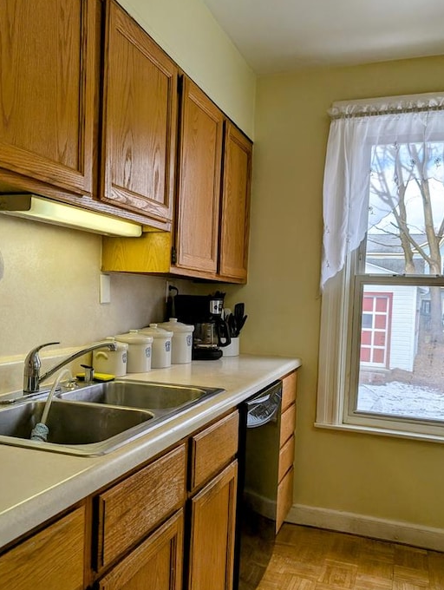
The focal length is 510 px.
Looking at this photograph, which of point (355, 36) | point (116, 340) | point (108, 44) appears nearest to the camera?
point (108, 44)

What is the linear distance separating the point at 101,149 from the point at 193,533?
1132 mm

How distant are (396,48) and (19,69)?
6.71 feet

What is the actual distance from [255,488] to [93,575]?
1.14 metres

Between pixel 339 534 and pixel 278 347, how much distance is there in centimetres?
104

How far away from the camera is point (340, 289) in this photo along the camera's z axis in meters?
2.76

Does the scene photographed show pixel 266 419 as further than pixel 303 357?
No

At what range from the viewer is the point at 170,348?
230 cm

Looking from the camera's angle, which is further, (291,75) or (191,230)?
(291,75)

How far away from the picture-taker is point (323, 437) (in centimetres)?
279

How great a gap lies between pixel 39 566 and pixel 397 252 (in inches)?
92.0

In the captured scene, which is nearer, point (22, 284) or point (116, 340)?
point (22, 284)

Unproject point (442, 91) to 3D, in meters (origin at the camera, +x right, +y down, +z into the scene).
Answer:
(1.08, -1.00, 2.60)

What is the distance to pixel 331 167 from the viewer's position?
272 centimetres

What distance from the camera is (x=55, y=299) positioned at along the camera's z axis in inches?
70.9

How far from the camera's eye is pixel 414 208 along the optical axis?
2624 mm

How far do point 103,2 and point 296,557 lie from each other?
240 centimetres

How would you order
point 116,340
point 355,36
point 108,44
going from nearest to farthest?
point 108,44 < point 116,340 < point 355,36

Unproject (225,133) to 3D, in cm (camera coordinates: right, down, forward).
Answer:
(1, -78, 252)

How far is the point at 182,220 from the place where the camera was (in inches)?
82.1

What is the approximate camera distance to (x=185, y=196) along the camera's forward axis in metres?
2.10

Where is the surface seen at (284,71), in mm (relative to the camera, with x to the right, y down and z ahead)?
(338, -1224, 2883)

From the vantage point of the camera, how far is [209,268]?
2397 mm
